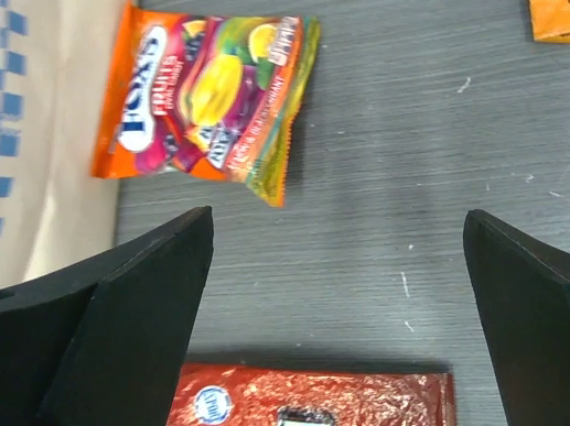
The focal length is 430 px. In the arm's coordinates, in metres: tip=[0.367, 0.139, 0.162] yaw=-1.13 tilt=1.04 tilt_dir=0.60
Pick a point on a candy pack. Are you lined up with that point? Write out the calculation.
Candy pack: pixel (206, 100)
Going straight down, the gripper lands at: (395, 224)
Gap right in the picture ≈ -0.116 m
Gap up in the picture ≈ 0.080 m
Picture right, in the arm's axes = (cos(yaw), sin(yaw)) = (cos(-1.13), sin(-1.13)) = (0.427, -0.904)
Picture up, in the arm's axes = (-sin(yaw), cos(yaw)) = (0.904, 0.427)
Move = gap right × picture right + gap up × picture up = -0.116 × (0.427, -0.904) + 0.080 × (0.904, 0.427) = (0.023, 0.139) m
New position = tip + move = (0.367, 0.139) + (0.023, 0.139) = (0.390, 0.278) m
Length of the move = √(0.023² + 0.139²) = 0.141 m
Lined up (within 0.02 m)? 0.141 ≥ 0.02, so no
